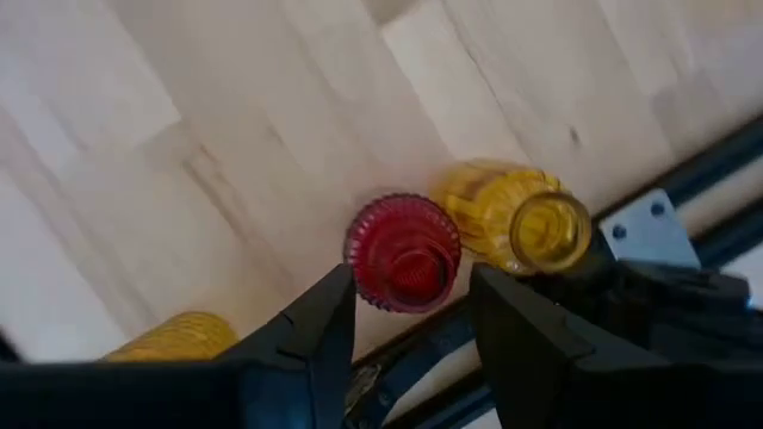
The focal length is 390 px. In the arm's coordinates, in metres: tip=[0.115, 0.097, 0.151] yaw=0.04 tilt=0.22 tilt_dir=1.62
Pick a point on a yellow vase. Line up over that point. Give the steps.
Yellow vase: pixel (523, 221)
Where the gripper would land: (409, 242)
Offset right in the picture ~ 0.051 m
Offset up in the picture ~ 0.008 m
Picture right, in the arm's axes = (cos(yaw), sin(yaw)) = (cos(0.04), sin(0.04)) = (0.999, 0.040)
Picture up, in the arm's axes = (-sin(yaw), cos(yaw)) = (-0.040, 0.999)
Move = offset right * picture right + offset up * picture up = 0.051 * (0.999, 0.040) + 0.008 * (-0.040, 0.999) = (0.051, 0.010) m
New position = tip + move = (0.115, 0.097) + (0.051, 0.010) = (0.166, 0.107) m
Distance to move = sqrt(0.051**2 + 0.010**2) = 0.052 m
Lined up before moving (within 0.02 m)? 0.052 >= 0.02, so no
